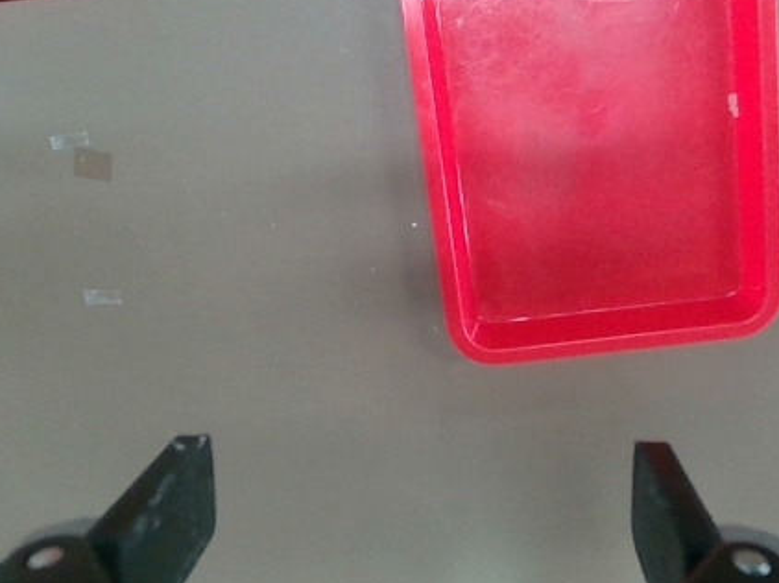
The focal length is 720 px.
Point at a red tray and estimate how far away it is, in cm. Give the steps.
Location: (593, 45)
Edges: (423, 150), (777, 107)
Size in pixels = sqrt((777 - 423)^2 + (150 - 107)^2) = 357 px
True size ≈ 25.9 cm
Depth = focal length * true size / size in pixels = 720 * 25.9 / 357 = 52.2 cm
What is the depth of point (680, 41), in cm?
53.4
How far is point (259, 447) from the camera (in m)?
0.620
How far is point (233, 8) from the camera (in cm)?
53.5
